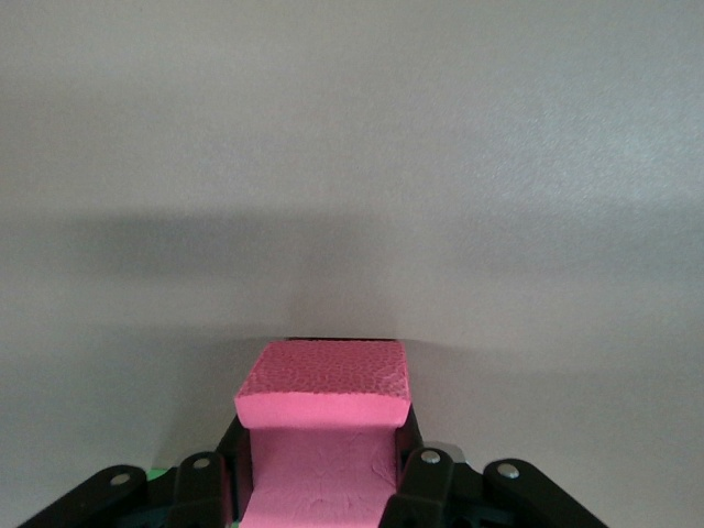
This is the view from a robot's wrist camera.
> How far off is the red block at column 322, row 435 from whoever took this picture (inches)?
Around 5.2 inches.
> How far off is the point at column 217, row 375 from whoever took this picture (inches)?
Around 8.0 inches.
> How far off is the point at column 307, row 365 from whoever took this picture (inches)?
Around 5.9 inches.
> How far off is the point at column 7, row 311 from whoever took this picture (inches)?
Around 8.3 inches.
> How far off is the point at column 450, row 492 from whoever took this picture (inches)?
Around 4.0 inches.
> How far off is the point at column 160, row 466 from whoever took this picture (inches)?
Around 8.4 inches.
